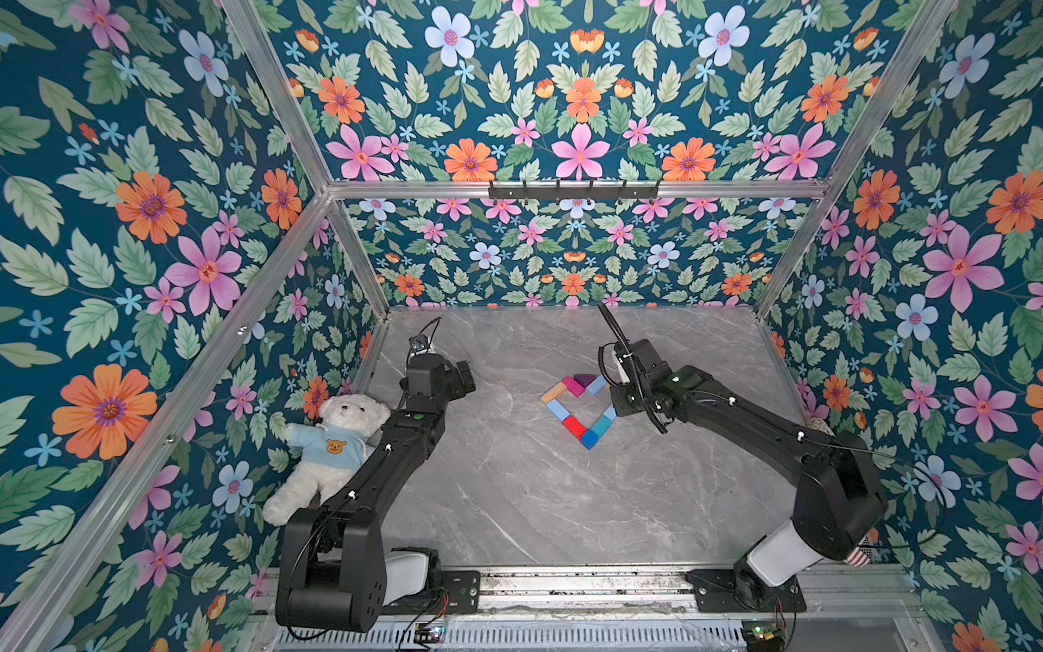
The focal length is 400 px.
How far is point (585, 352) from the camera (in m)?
1.122
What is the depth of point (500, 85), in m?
0.788
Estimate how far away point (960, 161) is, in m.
0.664
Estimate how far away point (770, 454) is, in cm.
50.8
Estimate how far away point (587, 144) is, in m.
0.882
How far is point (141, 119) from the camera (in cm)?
55.3
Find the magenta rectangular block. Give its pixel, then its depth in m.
(572, 385), 1.038 m
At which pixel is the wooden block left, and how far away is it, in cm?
(559, 388), 102.9 cm
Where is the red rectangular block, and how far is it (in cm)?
(573, 425), 98.5 cm
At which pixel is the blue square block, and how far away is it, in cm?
(589, 438), 94.8 cm
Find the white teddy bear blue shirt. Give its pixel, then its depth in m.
(330, 448), 0.849 m
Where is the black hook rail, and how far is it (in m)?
(498, 188), 0.932 m
